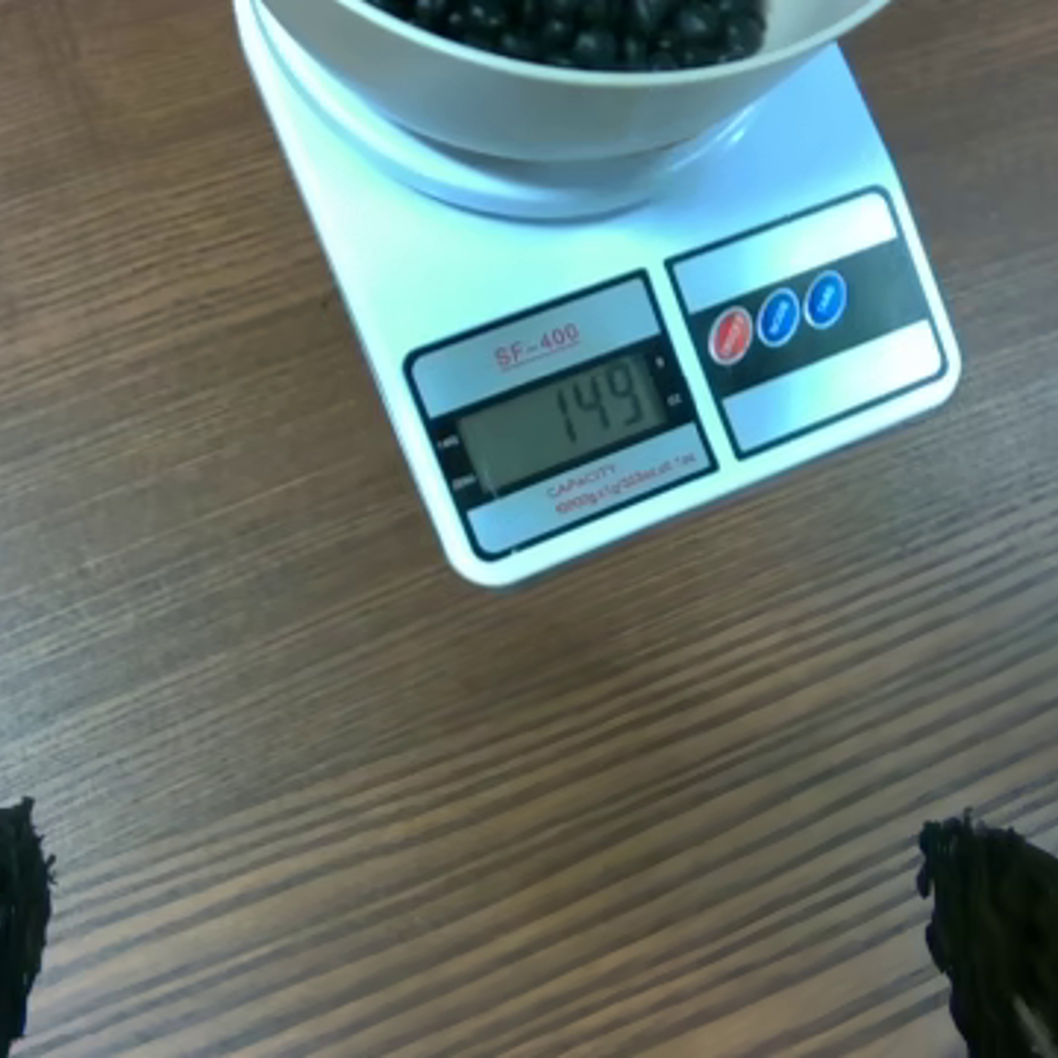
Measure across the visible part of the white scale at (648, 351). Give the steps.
True span: about 14.9 cm
Opposite edges: (347, 303), (861, 99)
Apparent span = sqrt((861 - 347)^2 + (303 - 99)^2) = 553 px
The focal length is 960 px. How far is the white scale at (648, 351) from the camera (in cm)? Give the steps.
Depth = focal length * true span / apparent span = 960 * 14.9 / 553 = 25.9 cm
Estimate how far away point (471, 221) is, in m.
0.24
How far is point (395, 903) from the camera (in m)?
0.24
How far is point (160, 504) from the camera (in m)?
0.24
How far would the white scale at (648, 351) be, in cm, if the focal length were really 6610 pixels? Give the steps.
Depth = focal length * true span / apparent span = 6610 * 14.9 / 553 = 178.1 cm
